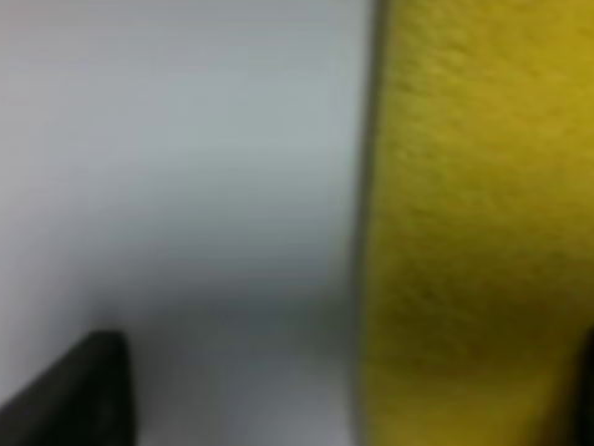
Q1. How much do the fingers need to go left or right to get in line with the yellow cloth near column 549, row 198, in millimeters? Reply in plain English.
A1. To line the gripper up with the yellow cloth near column 549, row 198, it needs to move 30 millimeters right.

